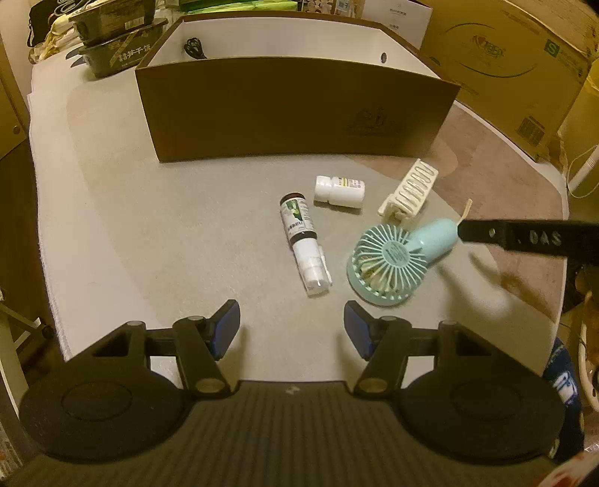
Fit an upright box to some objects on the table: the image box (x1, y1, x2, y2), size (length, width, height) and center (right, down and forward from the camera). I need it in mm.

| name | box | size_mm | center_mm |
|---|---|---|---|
| light blue handheld fan | [347, 218, 458, 306] | [122, 61, 35] | [95, 7, 239] |
| white pill bottle | [314, 175, 365, 208] | [46, 20, 28] | [38, -47, 267] |

